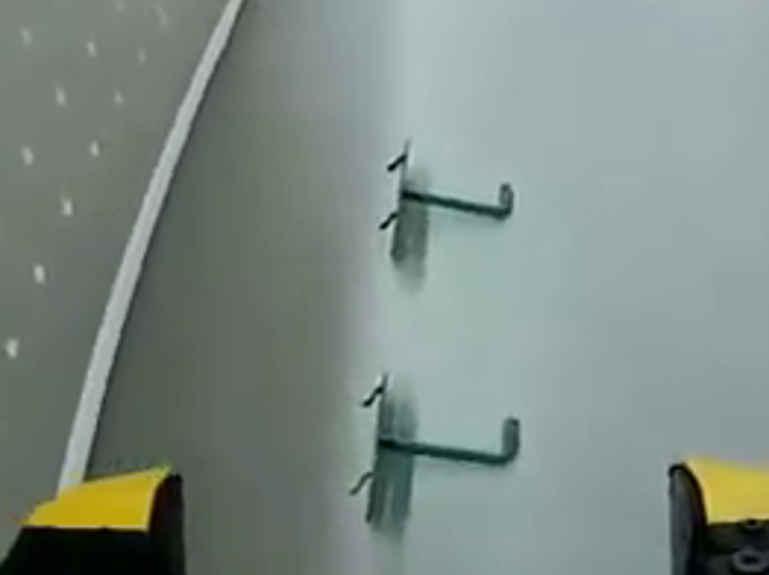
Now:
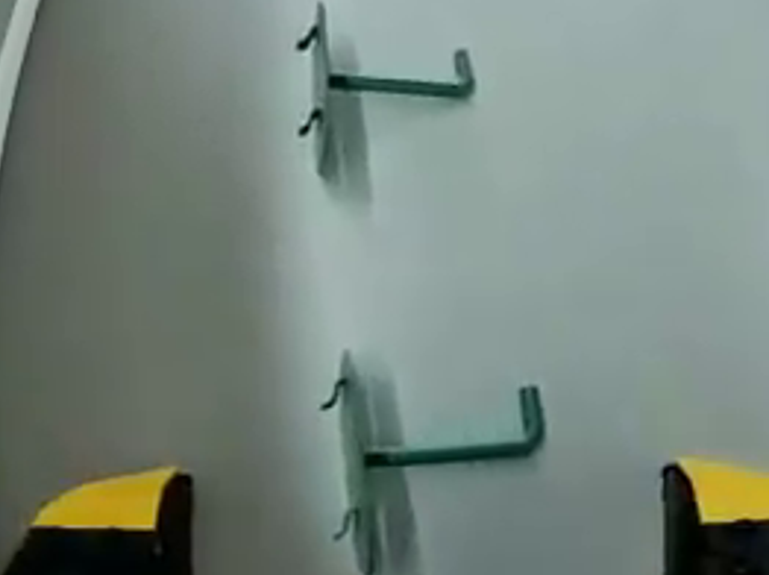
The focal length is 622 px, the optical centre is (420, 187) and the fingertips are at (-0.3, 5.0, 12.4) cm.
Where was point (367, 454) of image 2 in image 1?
[382, 439]
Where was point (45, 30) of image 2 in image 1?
[196, 140]
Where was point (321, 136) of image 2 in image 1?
[395, 232]
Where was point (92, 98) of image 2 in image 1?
[229, 185]
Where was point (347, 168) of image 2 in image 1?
[413, 257]
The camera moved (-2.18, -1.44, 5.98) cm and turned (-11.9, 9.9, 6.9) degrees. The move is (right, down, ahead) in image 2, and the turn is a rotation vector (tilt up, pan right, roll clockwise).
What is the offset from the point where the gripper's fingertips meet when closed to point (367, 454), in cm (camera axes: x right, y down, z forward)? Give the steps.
Same point in image 1: (382, 439)
Lens distortion: significant, but it mostly cancels in the depth
Corrected for the turn = (382, 439) rotated by (11.9, -9.9, -6.9) degrees = (300, 311)
Shift in y = 311 - 454 = -143 px
Pixels from centre = 311 - 187 = 124 px
Depth = (focal length * move down - pixels from centre * move ahead) / shift = (622 * (-1.44) - 124 * 5.98) / (-143) = (-895.68 - 741.52) / (-143) = -1637.2 / (-143) = 11.4 cm
Right of the camera ≈ -1.1 cm
Down from the camera ≈ 5.3 cm
From the fingertips = (right, down, depth) - fingertips = (-1.1, 5.3, 11.4) - (-0.3, 5.0, 12.4) = (-0.8, 0.3, -1.0) cm
Between the fingers? yes
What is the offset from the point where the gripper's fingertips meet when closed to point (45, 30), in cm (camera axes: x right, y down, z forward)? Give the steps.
Same point in image 1: (196, 140)
Lens distortion: too large to triangulate
Estimated depth ≈ 17.7 cm
Right of the camera ≈ -12.6 cm
Down from the camera ≈ -5.3 cm
From the fingertips = (right, down, depth) - fingertips = (-12.6, -5.3, 17.7) - (-0.3, 5.0, 12.4) = (-12.3, -10.3, 5.3) cm
Between the fingers? no
